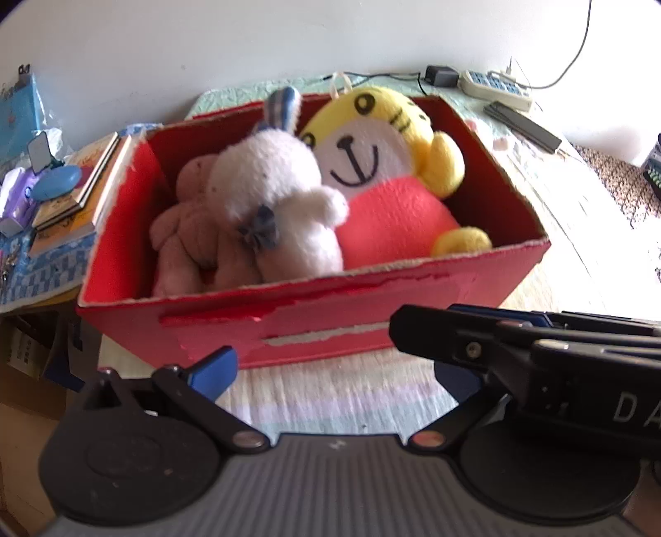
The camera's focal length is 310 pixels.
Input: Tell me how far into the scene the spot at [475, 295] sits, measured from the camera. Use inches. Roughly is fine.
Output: Close to 8 inches.
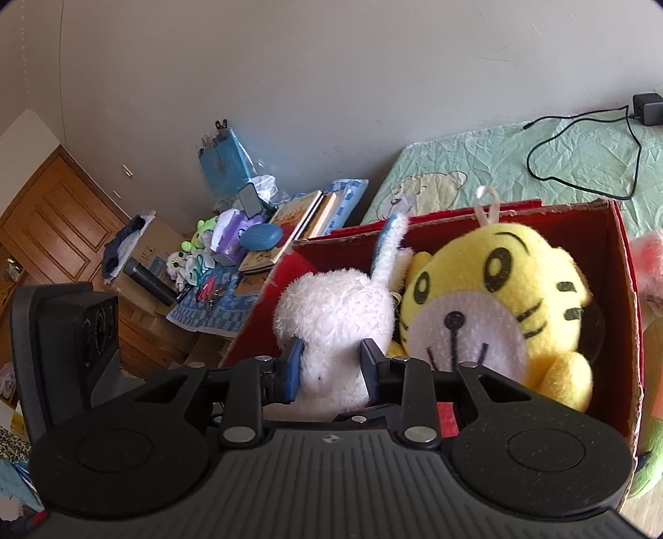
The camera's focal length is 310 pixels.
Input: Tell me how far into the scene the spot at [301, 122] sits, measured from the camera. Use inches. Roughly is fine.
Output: Close to 28 inches.
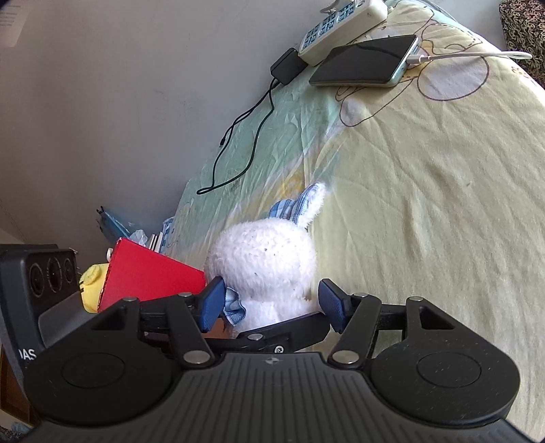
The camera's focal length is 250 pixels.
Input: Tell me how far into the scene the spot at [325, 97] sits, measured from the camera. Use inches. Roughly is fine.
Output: Close to 11 inches.
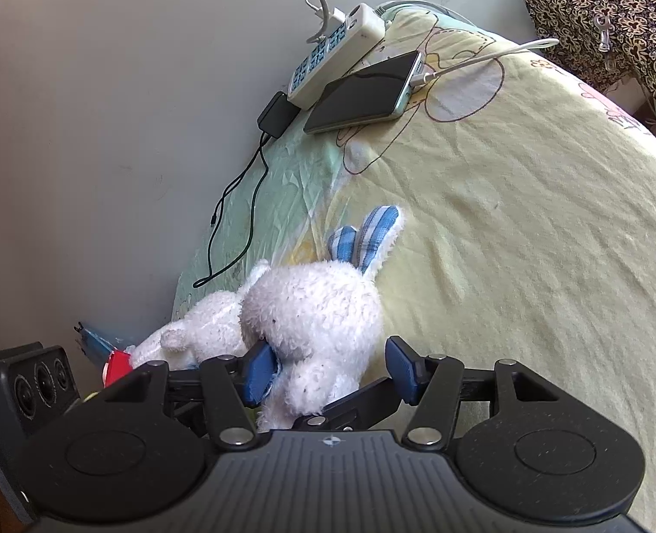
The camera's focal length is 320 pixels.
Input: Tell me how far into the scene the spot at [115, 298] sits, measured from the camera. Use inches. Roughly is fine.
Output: Close to 32 inches.
